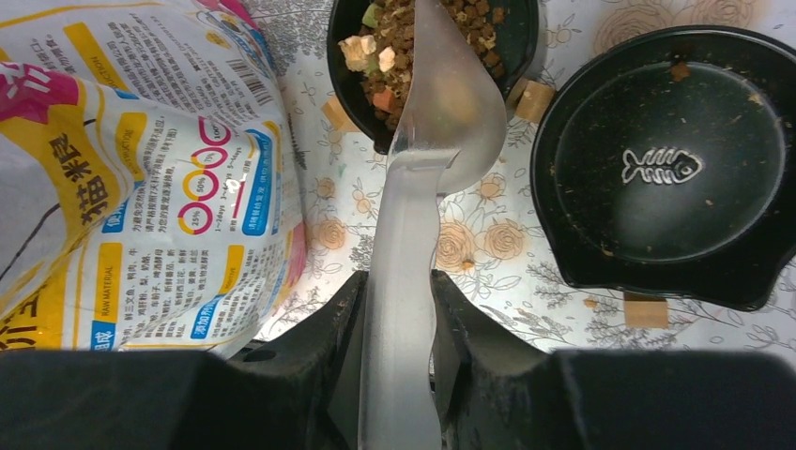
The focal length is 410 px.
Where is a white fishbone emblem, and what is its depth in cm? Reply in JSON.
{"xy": [684, 169], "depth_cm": 21.0}
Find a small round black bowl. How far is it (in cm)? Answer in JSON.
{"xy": [342, 24], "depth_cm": 25.3}
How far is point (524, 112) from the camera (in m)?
0.22
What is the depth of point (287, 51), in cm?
33.1
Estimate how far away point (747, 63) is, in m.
0.18
